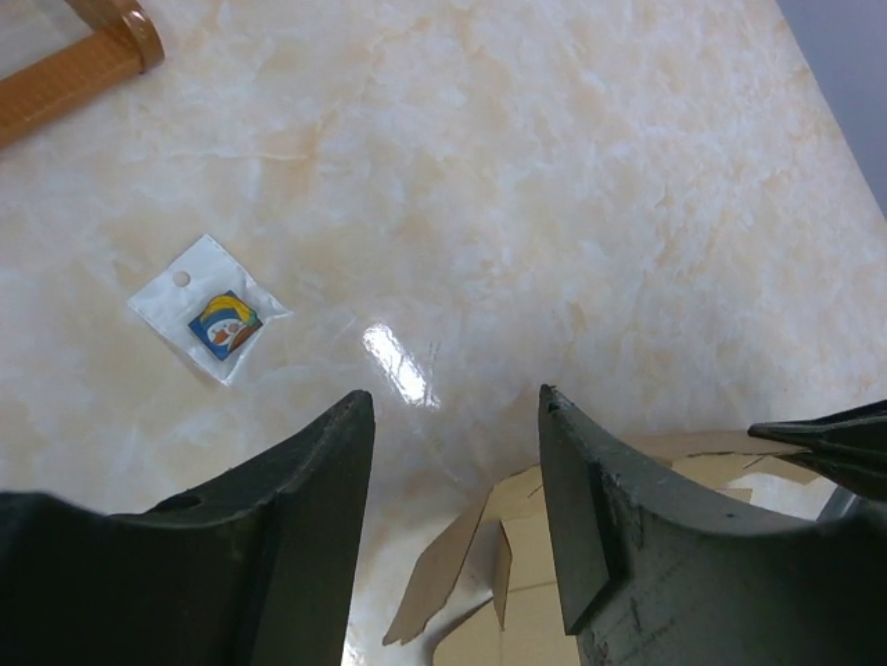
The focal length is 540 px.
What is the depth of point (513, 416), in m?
0.342
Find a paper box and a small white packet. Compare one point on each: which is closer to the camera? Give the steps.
Paper box: pixel (516, 630), depth: about 32.2 cm
Small white packet: pixel (204, 304), depth: about 26.6 cm
Comparison: 26.6 < 32.2
Answer: small white packet
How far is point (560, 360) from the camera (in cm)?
36.4
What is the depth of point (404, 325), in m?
0.318
